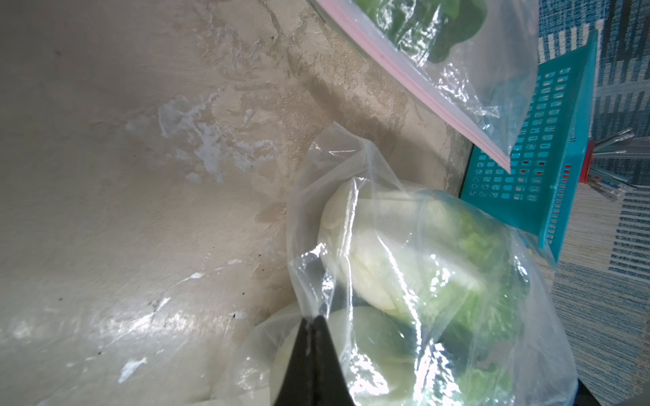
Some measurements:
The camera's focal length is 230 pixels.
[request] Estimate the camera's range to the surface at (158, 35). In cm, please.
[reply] Maybe 10.5 centimeters.
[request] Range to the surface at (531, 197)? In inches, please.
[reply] 11.0 inches.
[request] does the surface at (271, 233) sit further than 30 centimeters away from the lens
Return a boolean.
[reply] false
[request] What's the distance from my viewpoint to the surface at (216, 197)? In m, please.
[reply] Around 0.131 meters.
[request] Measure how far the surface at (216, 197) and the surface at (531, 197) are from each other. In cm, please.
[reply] About 35.6 centimeters apart.
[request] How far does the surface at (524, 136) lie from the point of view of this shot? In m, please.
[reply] The depth is 0.302 meters.
